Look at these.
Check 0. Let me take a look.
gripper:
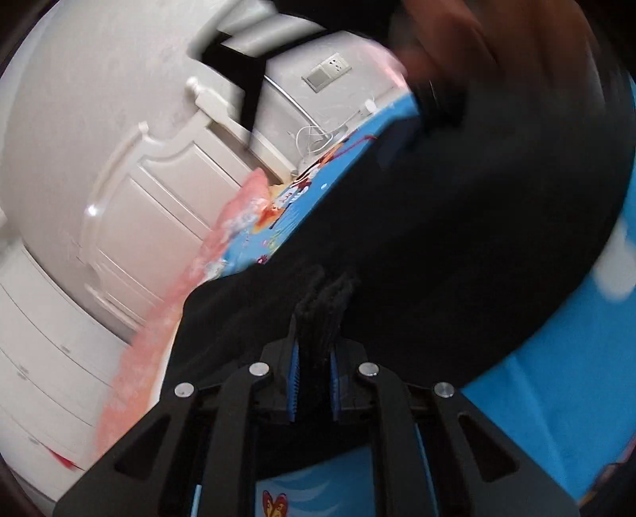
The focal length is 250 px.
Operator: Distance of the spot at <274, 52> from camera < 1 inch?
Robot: No
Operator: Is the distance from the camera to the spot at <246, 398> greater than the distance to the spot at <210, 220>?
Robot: No
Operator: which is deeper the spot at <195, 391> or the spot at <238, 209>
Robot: The spot at <238, 209>
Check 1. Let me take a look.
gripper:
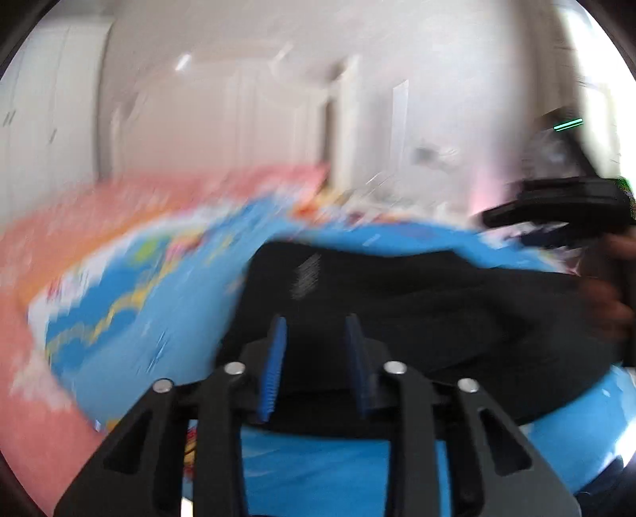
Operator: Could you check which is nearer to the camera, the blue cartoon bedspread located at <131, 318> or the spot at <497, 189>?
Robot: The blue cartoon bedspread located at <131, 318>
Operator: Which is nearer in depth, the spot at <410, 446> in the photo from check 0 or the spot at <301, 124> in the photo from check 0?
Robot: The spot at <410, 446> in the photo from check 0
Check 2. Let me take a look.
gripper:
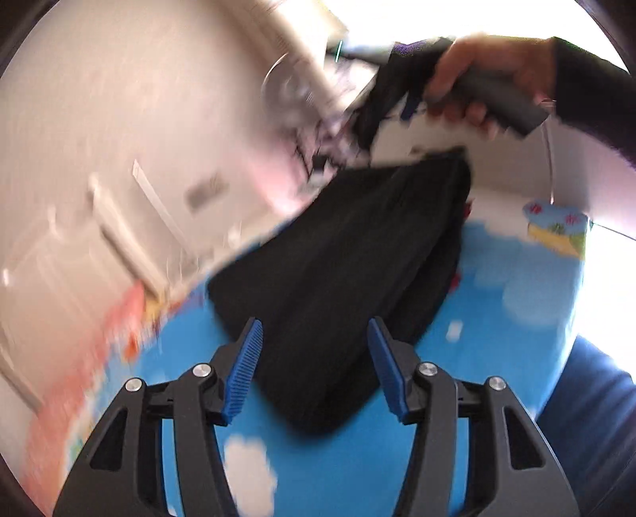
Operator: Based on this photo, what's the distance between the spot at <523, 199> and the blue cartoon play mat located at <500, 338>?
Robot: 8.9 inches
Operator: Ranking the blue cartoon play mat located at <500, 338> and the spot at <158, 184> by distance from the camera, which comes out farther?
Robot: The spot at <158, 184>
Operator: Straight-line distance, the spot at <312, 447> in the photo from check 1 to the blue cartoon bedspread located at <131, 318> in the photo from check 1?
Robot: 10.1 inches
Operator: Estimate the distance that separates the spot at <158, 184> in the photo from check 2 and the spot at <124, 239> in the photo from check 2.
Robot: 9.7 inches
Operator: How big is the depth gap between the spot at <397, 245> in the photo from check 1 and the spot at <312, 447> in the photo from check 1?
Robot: 11.7 inches
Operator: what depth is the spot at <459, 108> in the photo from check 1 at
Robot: 27.1 inches
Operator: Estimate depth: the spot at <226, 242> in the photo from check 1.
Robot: 17.3 inches
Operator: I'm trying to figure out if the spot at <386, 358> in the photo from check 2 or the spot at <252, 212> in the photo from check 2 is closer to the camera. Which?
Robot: The spot at <386, 358> in the photo from check 2
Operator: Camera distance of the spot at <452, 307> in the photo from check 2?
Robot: 7.6 inches
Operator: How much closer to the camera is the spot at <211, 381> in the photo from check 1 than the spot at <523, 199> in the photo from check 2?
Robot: 6.9 inches
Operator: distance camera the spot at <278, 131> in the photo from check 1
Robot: 33.8 inches
